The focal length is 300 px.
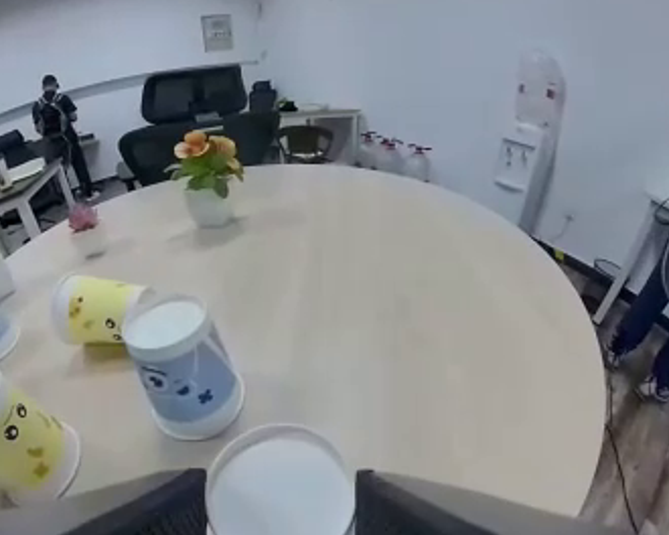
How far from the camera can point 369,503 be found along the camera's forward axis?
0.078 meters

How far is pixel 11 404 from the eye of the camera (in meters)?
0.106

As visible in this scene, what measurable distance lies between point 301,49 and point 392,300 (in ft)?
14.615

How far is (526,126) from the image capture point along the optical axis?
1896 millimetres

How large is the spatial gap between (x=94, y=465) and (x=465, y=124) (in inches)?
111.84

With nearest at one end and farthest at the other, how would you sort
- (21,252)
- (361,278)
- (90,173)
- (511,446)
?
1. (511,446)
2. (361,278)
3. (21,252)
4. (90,173)

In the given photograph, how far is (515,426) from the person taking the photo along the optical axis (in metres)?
0.196

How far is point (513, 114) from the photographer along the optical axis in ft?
6.699

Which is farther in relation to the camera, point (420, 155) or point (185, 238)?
point (420, 155)

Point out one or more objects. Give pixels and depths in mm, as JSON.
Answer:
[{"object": "pale pink cup", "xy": [282, 511], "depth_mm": 78}]

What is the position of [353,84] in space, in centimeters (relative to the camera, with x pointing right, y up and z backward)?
(25.0, 198.5, -321.3)

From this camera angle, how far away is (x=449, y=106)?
244.7 centimetres

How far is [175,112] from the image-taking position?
2.761 feet

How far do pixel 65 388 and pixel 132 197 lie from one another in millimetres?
631

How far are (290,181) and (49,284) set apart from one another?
21.00 inches

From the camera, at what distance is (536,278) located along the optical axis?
377mm

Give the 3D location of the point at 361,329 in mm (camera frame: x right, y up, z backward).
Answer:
(26, -56, -282)

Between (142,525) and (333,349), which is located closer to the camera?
(142,525)
